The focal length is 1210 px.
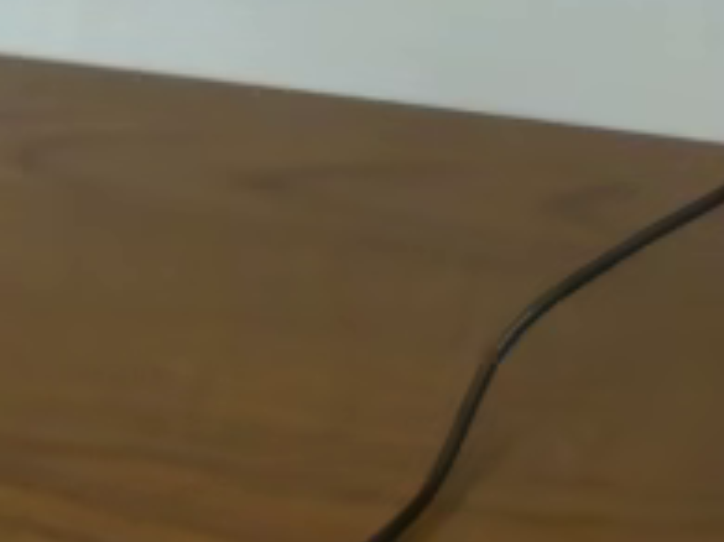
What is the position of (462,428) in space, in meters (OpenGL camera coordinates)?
(0.033, -0.051, -0.389)

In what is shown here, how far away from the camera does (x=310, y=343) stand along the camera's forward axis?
1.431 feet

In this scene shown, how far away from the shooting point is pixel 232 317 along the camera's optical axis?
449mm

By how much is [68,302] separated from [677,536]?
0.771 feet

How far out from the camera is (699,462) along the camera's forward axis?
382mm

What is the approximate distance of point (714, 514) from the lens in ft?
1.18

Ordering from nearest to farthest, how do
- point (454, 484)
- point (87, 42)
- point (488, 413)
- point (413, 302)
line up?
point (454, 484)
point (488, 413)
point (413, 302)
point (87, 42)

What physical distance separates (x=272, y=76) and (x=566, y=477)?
31.7 cm

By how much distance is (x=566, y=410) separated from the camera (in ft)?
1.33

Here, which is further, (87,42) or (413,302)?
(87,42)

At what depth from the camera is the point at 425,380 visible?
41.7cm

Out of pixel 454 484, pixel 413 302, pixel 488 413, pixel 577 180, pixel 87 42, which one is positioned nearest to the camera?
pixel 454 484

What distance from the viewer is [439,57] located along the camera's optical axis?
0.60 metres

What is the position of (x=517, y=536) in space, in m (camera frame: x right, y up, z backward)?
(0.047, -0.079, -0.351)

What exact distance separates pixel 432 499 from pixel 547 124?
0.29 metres

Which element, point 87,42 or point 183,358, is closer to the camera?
point 183,358

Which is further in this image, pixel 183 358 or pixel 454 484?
pixel 183 358

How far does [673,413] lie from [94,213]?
25.3 centimetres

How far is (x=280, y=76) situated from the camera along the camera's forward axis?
2.044 feet

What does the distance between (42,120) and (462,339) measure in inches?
10.02

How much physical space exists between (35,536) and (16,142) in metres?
0.26

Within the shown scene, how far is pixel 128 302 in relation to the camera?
455 mm

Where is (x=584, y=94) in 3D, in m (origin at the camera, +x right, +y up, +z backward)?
(0.113, 0.088, -0.599)
